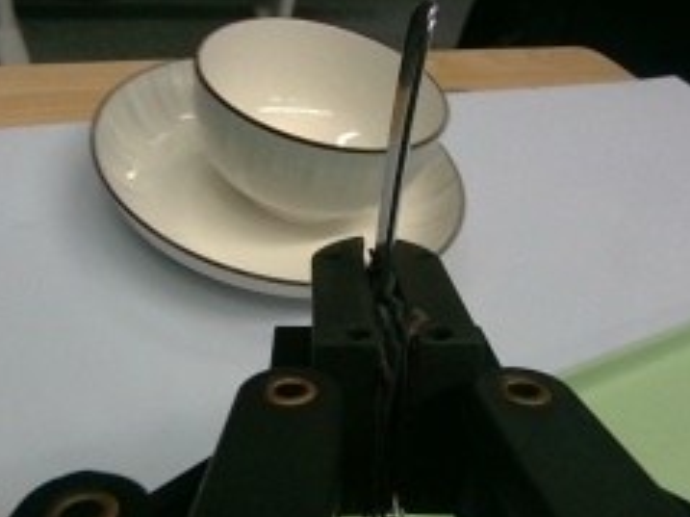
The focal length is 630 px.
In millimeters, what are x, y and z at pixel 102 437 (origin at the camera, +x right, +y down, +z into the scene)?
(-84, 62, 210)

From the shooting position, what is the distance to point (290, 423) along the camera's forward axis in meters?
0.067

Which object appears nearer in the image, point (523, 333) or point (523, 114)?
point (523, 333)

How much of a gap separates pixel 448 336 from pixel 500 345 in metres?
0.221

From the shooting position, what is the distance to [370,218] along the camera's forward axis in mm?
316

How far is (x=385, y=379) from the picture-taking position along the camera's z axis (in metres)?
0.084

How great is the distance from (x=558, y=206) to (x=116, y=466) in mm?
299

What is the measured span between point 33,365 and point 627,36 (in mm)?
1405

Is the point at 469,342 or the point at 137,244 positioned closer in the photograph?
the point at 469,342

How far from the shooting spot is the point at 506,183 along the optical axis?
1.307ft

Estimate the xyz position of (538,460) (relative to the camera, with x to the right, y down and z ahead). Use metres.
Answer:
(0.019, 0.020, 0.063)

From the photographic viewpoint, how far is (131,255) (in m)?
0.273

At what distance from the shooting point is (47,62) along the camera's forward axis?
1482mm

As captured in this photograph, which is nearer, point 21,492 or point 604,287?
point 21,492

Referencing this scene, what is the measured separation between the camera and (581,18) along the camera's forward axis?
4.796 feet

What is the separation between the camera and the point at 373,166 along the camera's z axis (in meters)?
0.252

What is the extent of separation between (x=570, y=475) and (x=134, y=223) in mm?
217

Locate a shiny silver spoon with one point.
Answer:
(405, 128)
